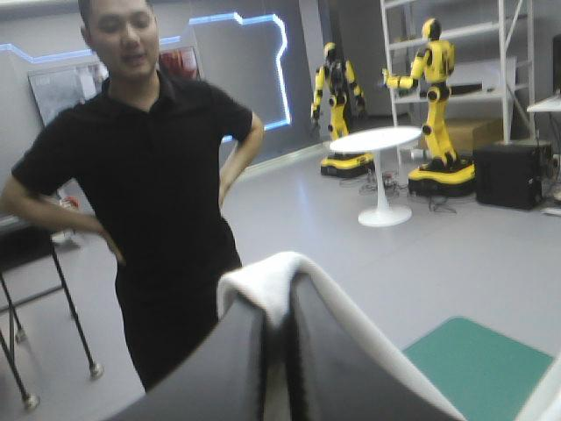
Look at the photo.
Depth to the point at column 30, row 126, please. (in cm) about 416.6 cm
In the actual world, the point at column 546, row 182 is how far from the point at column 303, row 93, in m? about 2.664 m
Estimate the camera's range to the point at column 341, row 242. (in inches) about 131.3 in
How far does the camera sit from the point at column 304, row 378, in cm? about 7.2 cm
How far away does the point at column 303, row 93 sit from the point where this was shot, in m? about 5.056 m
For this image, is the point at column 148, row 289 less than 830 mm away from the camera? no
